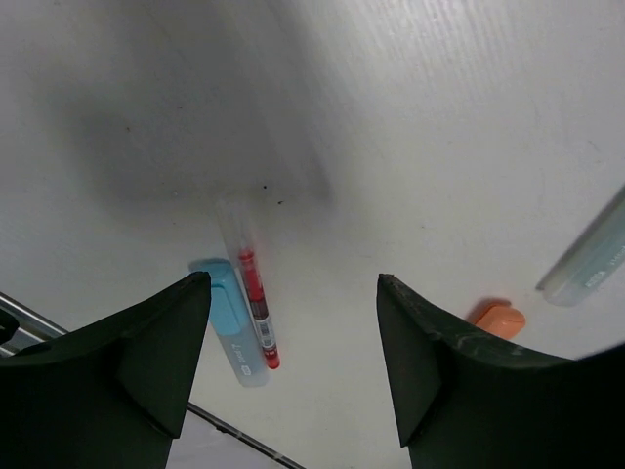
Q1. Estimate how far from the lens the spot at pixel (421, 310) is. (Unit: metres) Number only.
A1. 0.102

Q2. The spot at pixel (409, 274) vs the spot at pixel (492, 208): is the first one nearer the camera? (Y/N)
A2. N.

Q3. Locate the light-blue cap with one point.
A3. (229, 322)

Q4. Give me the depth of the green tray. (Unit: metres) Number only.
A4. No green tray in this image.

